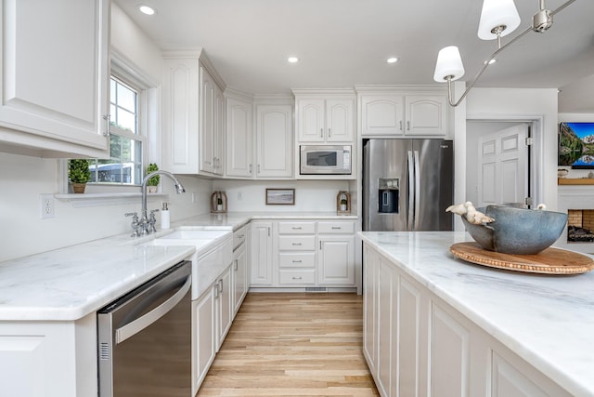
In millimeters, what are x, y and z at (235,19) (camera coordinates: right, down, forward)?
(-434, -1254, 1978)

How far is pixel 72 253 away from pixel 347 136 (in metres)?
2.79

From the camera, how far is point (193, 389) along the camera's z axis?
4.93ft

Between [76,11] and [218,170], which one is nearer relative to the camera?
[76,11]

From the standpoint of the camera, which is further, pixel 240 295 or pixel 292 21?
pixel 240 295

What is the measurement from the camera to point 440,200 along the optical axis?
2.94m

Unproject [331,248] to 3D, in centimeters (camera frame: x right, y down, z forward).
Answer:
(40, 58, 324)

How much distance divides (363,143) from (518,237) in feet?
7.92

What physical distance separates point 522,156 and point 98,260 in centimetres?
428

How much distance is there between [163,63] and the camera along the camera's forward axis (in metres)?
2.44

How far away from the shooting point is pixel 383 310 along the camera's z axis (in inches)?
59.3

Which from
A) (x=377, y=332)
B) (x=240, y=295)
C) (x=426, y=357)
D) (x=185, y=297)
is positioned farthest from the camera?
(x=240, y=295)

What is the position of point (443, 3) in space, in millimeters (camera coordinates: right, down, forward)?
(936, -1248, 1799)

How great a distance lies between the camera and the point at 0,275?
0.96m

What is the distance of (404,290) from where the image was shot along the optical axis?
1.22m

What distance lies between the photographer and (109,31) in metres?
1.29

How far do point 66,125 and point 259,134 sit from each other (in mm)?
2584

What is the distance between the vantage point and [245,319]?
261 centimetres

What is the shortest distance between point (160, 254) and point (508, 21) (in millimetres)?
1728

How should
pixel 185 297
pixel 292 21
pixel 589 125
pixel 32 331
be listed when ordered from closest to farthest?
pixel 32 331
pixel 185 297
pixel 292 21
pixel 589 125

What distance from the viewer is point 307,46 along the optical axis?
234 centimetres

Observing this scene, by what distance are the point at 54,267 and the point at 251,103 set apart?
2853 mm

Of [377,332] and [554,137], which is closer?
[377,332]
